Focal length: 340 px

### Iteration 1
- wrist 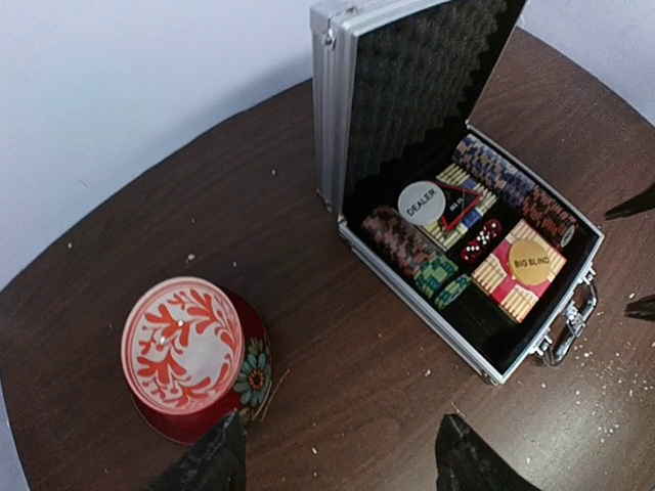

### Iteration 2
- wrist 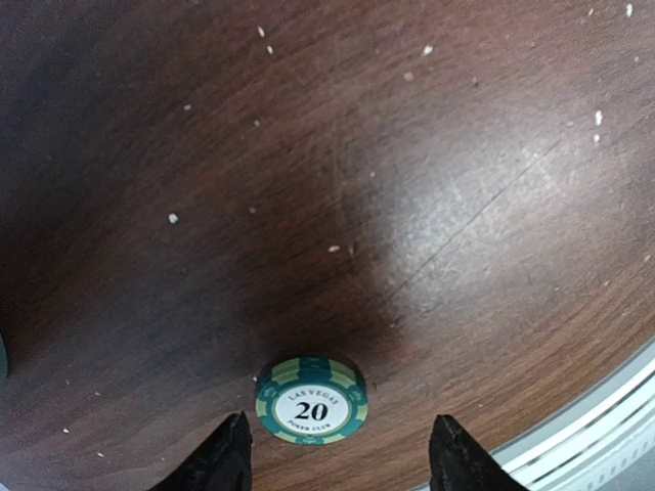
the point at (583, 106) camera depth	88 millimetres
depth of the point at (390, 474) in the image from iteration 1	252 millimetres
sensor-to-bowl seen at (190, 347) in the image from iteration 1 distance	292 millimetres
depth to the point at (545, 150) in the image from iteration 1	390 millimetres
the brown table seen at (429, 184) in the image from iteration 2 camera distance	95 millimetres
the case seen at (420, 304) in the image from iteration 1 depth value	287 millimetres
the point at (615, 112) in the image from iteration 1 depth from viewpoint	422 millimetres
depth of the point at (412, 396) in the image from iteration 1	281 millimetres
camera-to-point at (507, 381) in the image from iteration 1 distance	277 millimetres
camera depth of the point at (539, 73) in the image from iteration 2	84 millimetres
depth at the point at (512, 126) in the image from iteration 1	409 millimetres
